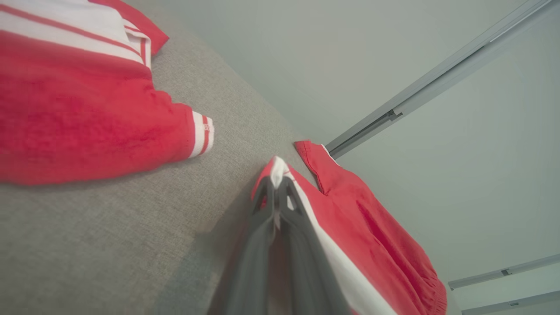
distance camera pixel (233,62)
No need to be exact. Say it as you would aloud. Fifty-nine centimetres.
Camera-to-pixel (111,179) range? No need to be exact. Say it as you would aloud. Twelve centimetres.
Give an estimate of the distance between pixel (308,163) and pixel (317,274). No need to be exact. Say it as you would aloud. Twenty-four centimetres.
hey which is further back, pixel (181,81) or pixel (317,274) Pixel (181,81).
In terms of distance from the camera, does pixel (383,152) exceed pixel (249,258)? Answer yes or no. Yes.
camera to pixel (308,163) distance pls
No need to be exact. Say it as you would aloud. Thirty centimetres.
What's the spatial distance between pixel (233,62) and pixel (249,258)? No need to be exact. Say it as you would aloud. Sixty-three centimetres.
